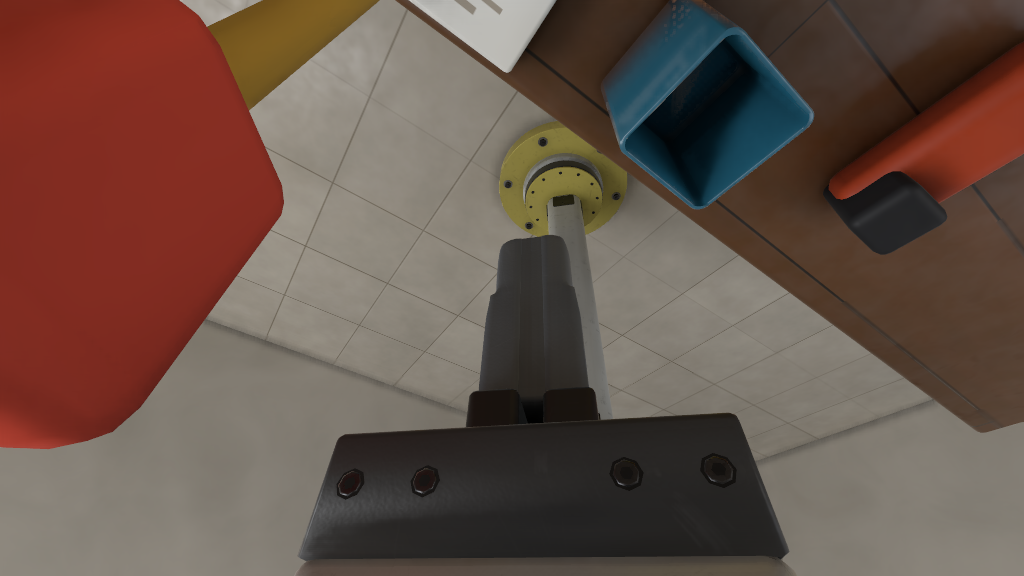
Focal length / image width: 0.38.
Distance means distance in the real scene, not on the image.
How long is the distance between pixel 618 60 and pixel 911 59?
0.209 m

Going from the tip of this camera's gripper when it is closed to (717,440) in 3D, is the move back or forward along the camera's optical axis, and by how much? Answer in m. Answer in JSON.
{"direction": "back", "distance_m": 0.067}

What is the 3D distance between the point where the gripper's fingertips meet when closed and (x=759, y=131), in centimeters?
21.7

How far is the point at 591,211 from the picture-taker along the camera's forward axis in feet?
3.739

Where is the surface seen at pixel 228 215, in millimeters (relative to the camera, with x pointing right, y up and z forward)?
(-44, 11, 63)

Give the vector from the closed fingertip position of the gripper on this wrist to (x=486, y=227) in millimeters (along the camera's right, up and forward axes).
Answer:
(-89, 185, 1196)

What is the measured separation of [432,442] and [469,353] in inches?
69.58

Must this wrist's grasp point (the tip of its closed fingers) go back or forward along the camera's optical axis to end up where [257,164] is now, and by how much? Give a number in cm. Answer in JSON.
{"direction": "back", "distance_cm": 6.0}

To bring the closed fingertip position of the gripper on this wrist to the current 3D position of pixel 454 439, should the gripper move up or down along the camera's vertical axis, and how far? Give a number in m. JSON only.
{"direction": "down", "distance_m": 0.036}

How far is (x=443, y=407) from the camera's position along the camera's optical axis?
2.114 meters

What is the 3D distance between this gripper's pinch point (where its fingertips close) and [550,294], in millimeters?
28

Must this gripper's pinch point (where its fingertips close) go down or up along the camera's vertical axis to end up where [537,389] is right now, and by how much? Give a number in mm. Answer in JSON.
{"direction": "down", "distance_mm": 31}

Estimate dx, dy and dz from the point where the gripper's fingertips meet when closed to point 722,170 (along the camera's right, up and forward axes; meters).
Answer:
(0.132, 0.068, 0.142)

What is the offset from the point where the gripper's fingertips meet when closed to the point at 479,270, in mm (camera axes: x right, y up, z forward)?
(-123, 52, 1329)

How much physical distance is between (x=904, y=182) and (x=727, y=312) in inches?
54.85

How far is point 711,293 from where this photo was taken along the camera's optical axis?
1.500 meters

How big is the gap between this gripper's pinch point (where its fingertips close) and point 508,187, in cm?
105.9

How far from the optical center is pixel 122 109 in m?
0.046

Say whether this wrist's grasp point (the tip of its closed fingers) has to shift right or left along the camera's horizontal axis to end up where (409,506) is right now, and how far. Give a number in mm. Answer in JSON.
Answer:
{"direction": "left", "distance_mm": 23}

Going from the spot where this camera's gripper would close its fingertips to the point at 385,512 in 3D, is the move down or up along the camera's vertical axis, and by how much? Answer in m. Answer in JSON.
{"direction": "down", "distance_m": 0.044}
